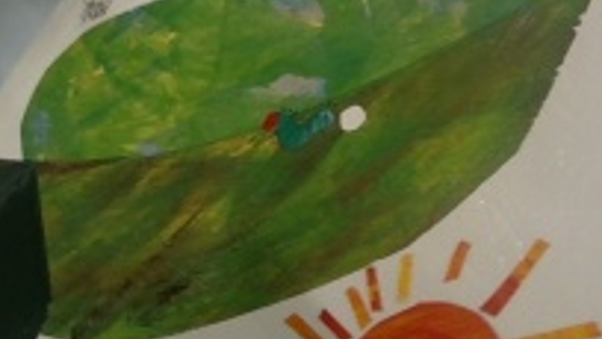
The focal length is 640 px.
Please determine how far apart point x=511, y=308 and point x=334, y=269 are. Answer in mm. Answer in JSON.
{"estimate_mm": 30}
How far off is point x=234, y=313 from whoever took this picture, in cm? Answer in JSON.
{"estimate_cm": 11.8}
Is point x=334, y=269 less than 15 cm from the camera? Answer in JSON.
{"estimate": true}
